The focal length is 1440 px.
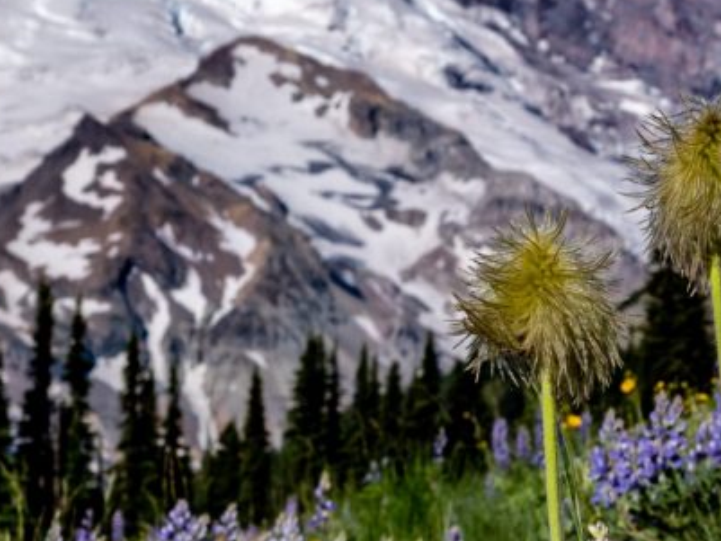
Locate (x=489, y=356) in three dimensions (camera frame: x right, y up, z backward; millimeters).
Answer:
(191, -126, -2093)

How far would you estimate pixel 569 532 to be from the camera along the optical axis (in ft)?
17.6

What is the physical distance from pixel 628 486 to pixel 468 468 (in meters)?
4.89

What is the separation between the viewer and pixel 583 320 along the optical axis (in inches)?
80.5

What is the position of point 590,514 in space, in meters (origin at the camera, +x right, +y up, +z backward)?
(0.69, -0.73, -4.23)

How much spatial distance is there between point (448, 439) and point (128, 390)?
131 feet

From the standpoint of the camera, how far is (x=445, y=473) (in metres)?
10.0

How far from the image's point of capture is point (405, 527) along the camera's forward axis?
337 inches

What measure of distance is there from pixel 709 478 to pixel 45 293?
158 ft

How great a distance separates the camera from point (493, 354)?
208 cm

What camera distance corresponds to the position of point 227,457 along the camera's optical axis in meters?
45.1

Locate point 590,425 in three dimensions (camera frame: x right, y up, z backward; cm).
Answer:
(139, -93, -859)

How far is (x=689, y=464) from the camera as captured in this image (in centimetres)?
531

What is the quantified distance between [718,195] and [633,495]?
3.24m

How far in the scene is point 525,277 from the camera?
6.83 feet

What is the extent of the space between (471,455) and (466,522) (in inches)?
155

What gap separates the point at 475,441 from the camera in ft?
36.1

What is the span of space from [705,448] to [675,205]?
11.4ft
